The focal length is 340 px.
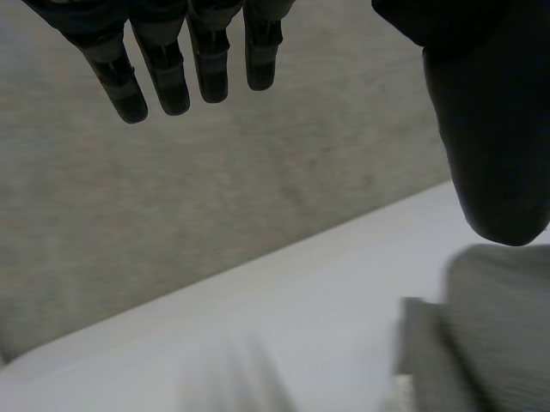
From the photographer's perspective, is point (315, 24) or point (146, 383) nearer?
point (146, 383)

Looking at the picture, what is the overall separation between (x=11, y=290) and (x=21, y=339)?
9.2 centimetres

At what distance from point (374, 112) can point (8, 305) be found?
2.655 feet

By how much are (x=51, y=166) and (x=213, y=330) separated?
1.366 feet

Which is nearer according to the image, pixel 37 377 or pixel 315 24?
pixel 37 377

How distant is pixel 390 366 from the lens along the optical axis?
11.11 inches

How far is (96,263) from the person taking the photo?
62.4cm

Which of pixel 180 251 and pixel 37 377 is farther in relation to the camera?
pixel 180 251

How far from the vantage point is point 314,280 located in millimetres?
504

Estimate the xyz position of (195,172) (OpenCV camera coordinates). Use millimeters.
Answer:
(-157, -72, 657)

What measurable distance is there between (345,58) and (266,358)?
624 millimetres

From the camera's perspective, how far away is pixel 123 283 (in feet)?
2.101

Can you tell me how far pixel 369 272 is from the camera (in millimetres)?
469

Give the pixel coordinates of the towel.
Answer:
(481, 344)

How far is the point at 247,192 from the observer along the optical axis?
69.0 centimetres

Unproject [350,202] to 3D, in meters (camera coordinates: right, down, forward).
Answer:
(0.167, -0.015, 0.758)

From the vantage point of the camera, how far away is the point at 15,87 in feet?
1.833

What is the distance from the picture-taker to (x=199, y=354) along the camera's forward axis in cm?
39.5
